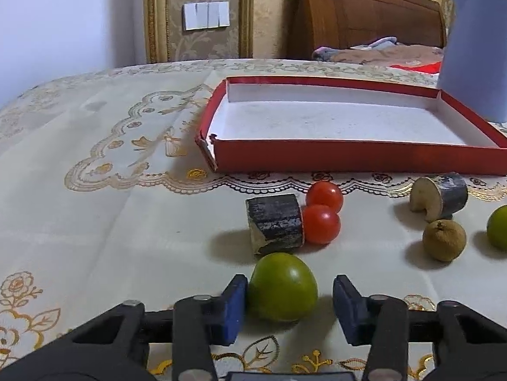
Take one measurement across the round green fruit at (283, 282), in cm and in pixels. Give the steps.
Physical size: about 3.4 cm
Edges: (283, 252), (283, 322)
Size in pixels = 322 - 252 = 70 px
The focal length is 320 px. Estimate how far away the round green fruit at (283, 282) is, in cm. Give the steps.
Distance from the camera = focal length * physical size / size in pixels = 320 * 3.4 / 70 = 15.5 cm
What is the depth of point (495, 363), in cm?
5.7
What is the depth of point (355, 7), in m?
1.36
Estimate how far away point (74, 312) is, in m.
0.14
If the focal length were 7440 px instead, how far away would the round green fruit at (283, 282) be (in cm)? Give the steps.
Distance from the camera = focal length * physical size / size in pixels = 7440 * 3.4 / 70 = 361.4 cm
